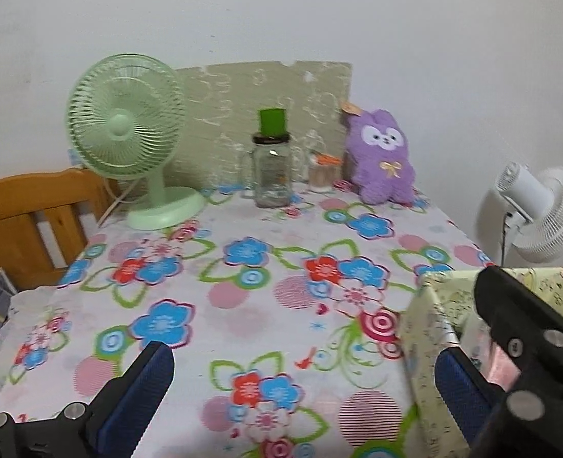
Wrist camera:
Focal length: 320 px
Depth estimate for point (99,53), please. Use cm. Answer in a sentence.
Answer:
Along the camera's viewing axis, point (99,53) is 55.2 cm out.
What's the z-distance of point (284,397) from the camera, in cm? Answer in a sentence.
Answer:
Along the camera's viewing axis, point (284,397) is 26.6 cm out.
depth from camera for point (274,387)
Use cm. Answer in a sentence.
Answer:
Point (274,387) is at a depth of 27.5 cm.
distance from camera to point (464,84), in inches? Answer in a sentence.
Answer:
Point (464,84) sits 25.7 in from the camera.
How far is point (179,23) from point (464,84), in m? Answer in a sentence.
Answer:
Point (179,23) and point (464,84) are 0.699 m apart.
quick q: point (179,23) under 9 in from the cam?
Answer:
no
